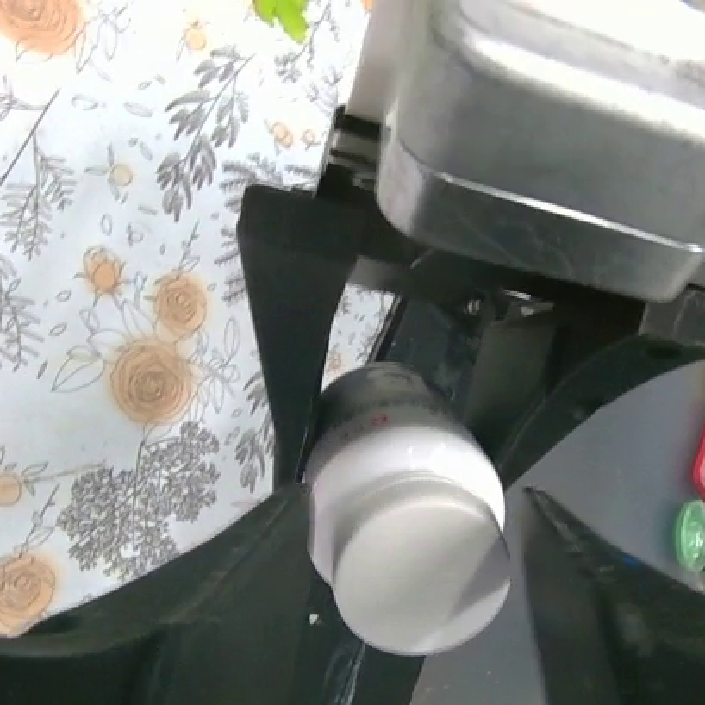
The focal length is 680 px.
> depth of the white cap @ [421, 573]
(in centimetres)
about 14.3 centimetres
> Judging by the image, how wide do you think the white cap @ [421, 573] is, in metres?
about 0.038 metres
